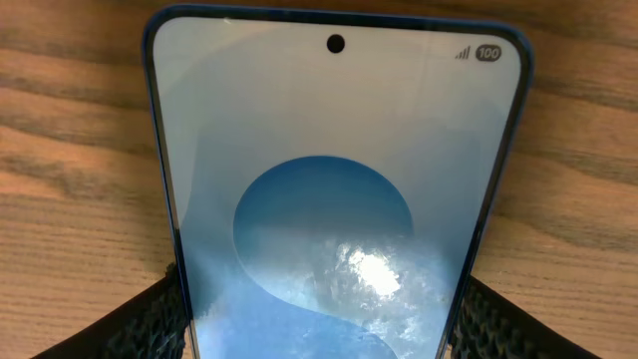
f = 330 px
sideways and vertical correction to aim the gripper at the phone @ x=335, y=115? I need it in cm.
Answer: Lining up the fingers on the phone @ x=335, y=115 means moving them 0.4 cm right and 5.5 cm up.
